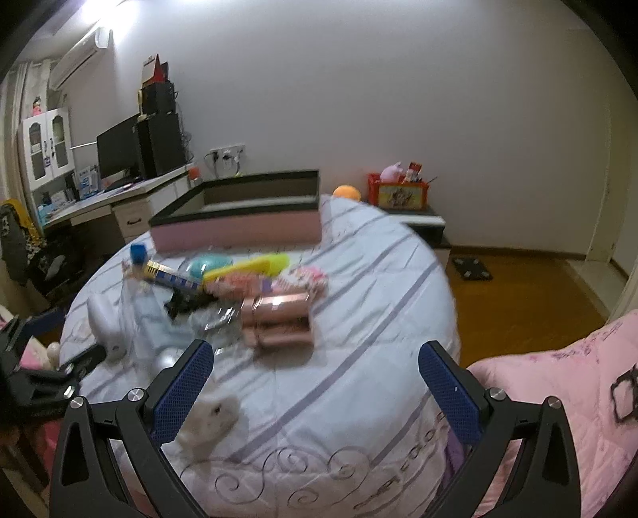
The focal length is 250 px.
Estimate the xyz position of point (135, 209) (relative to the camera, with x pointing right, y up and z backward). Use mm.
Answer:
(-919, 328, -993)

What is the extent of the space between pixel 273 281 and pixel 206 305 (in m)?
0.068

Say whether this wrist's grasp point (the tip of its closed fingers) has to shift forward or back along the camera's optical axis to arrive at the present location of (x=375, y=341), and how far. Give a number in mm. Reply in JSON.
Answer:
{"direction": "forward", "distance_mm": 61}

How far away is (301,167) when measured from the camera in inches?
54.61

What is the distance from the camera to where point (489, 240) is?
155.4cm

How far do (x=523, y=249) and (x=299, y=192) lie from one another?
6.961 feet

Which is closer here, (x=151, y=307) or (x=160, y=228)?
(x=151, y=307)

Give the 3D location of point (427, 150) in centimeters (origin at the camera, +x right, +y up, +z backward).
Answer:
(69.5, 75.9, -126.0)

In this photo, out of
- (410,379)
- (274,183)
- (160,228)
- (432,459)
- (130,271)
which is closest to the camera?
(432,459)

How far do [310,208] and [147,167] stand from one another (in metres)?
1.298

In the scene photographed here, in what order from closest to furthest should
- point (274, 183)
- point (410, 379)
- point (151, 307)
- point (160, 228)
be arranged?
point (410, 379), point (151, 307), point (160, 228), point (274, 183)

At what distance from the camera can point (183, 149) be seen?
49.50 inches

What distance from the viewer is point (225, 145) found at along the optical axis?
4.310 feet

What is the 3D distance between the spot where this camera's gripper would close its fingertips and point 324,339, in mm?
70

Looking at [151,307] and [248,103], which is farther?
[248,103]

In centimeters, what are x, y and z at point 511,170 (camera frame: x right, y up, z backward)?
(142.4, 74.3, -122.4)

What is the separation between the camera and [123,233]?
1074 millimetres

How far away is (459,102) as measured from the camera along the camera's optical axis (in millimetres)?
1043

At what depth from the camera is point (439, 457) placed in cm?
11.8

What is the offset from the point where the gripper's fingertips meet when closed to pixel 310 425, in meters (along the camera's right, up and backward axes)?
(-0.003, -0.061, -0.007)

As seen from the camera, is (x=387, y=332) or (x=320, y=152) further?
(x=320, y=152)

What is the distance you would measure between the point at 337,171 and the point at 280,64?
0.770 metres

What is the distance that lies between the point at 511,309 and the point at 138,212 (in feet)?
7.043

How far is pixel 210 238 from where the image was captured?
1.128 feet

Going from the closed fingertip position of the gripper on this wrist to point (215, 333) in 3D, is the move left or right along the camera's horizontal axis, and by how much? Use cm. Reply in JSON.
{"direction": "left", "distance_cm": 8.6}

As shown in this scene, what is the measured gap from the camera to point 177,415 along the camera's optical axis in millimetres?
71

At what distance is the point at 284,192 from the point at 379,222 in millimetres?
239
